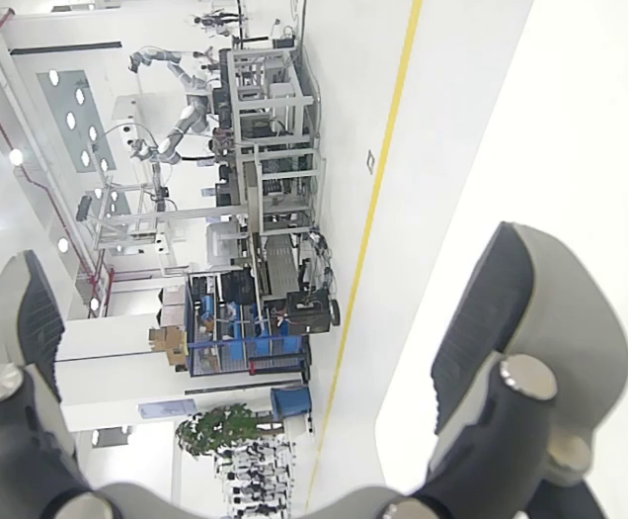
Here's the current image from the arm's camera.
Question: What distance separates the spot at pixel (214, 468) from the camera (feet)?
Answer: About 23.0 ft.

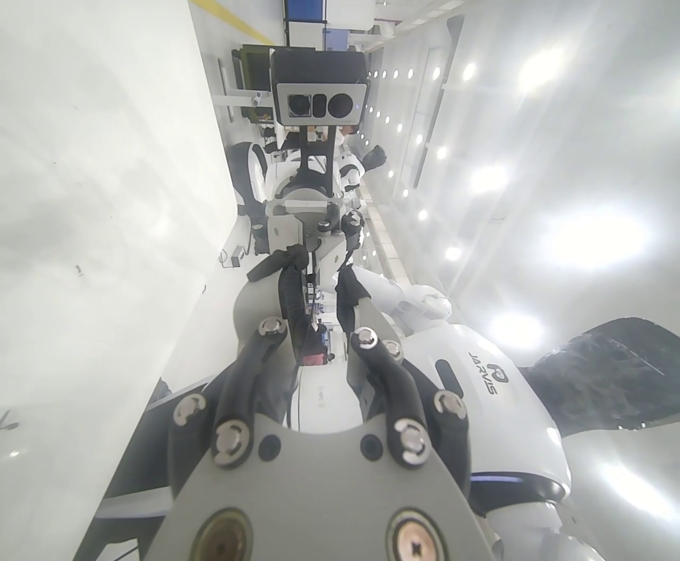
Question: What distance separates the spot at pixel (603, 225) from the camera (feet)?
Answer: About 9.8 ft.

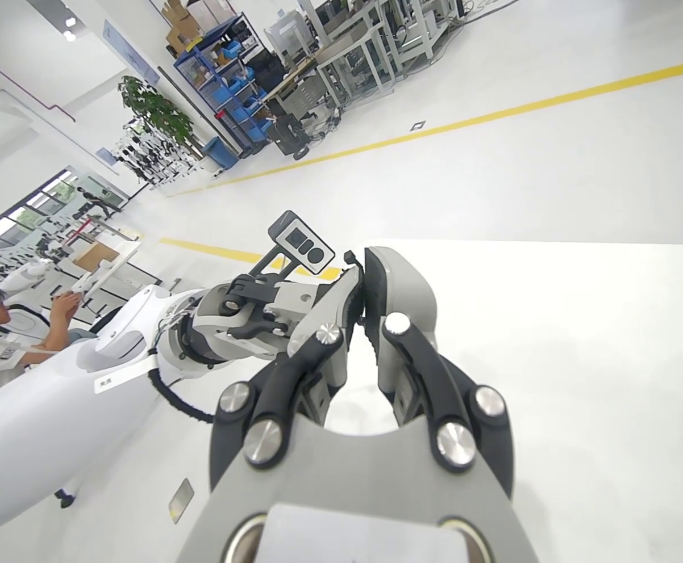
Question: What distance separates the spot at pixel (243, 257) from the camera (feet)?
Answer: About 8.3 ft.

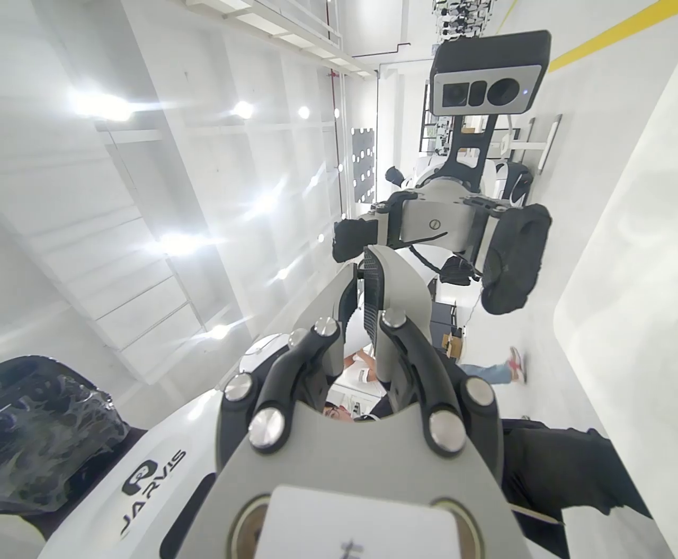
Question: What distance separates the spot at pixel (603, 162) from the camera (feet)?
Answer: About 4.7 ft.

